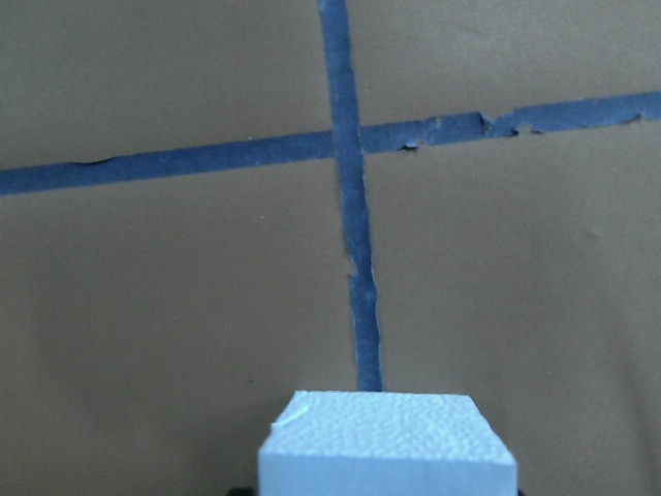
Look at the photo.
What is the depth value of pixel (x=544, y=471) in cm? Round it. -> 16
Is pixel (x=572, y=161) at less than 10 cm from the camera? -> Nope
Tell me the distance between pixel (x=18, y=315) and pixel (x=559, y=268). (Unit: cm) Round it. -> 20
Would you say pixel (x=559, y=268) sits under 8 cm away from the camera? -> Nope
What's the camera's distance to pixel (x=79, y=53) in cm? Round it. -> 18
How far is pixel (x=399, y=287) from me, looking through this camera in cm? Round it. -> 17
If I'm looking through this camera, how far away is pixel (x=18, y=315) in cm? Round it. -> 18
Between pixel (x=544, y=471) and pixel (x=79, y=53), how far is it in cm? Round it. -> 23
